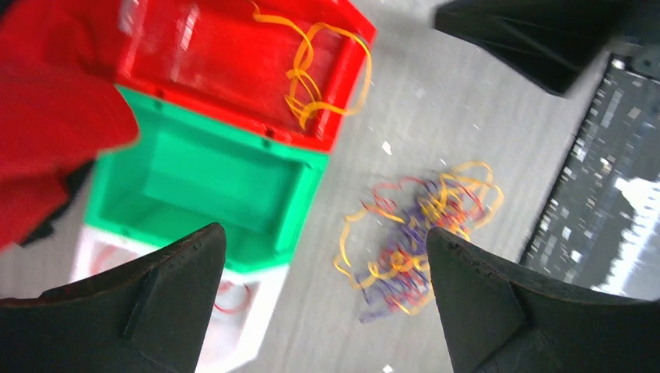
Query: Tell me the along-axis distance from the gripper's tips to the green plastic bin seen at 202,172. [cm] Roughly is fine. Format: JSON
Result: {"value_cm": 15}
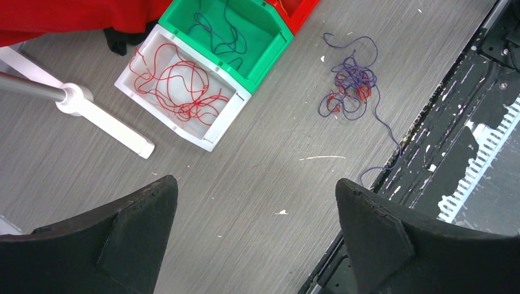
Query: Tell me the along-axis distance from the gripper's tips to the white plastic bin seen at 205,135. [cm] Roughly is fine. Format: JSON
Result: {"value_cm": 22}
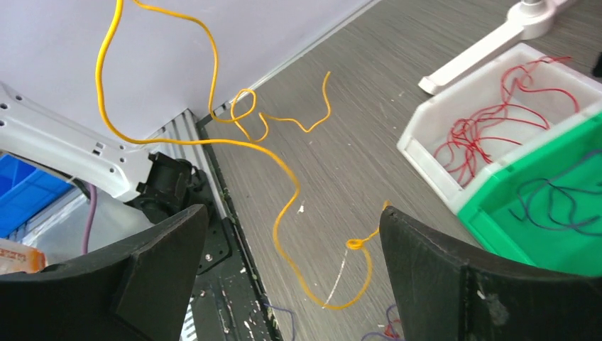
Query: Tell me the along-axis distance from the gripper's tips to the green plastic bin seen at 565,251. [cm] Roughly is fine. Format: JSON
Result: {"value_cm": 5}
